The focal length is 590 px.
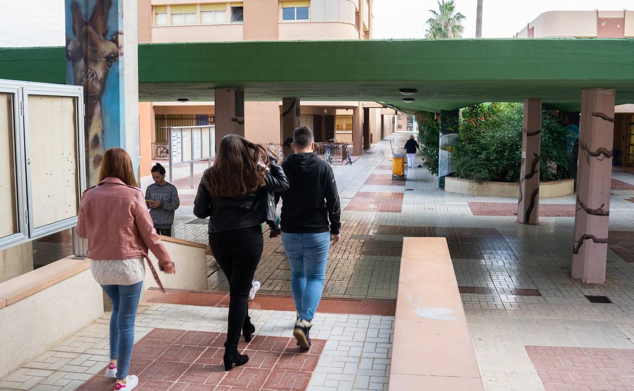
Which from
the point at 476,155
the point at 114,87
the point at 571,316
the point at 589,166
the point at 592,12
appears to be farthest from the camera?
the point at 592,12

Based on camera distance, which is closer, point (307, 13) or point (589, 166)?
point (589, 166)

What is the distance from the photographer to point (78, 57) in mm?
5496

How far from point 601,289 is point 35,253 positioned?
9.56 m

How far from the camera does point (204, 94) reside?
13.0 meters

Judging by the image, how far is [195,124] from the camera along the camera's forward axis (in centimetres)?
3459

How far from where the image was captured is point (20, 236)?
4668mm

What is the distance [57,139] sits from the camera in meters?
5.09

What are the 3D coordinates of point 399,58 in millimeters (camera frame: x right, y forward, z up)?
(1134, 8188, 1892)

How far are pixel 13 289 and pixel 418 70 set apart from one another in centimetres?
573

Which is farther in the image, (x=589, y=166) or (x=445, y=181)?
(x=445, y=181)

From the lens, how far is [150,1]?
3142 centimetres

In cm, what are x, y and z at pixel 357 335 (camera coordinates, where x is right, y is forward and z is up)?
(34, 496, -117)

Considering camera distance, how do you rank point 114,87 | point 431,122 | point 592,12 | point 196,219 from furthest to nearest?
point 592,12, point 431,122, point 196,219, point 114,87

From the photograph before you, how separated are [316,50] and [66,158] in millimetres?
4222

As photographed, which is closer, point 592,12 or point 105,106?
point 105,106

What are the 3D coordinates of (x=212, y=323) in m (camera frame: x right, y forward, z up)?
(-0.92, 5.22, -1.13)

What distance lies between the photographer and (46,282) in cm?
466

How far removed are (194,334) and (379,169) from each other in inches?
929

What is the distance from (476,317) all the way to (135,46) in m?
5.01

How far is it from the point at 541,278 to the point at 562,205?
332 inches

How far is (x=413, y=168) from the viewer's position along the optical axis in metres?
28.7

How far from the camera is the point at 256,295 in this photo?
19.8ft
